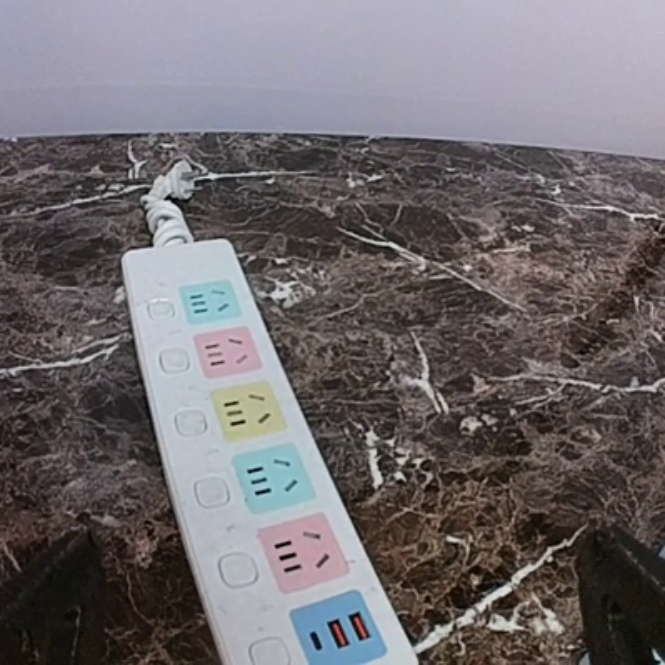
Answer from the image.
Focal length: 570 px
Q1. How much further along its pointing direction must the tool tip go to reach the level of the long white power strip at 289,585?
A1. Approximately 8.6 cm.

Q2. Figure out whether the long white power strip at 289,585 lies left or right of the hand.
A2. Left.

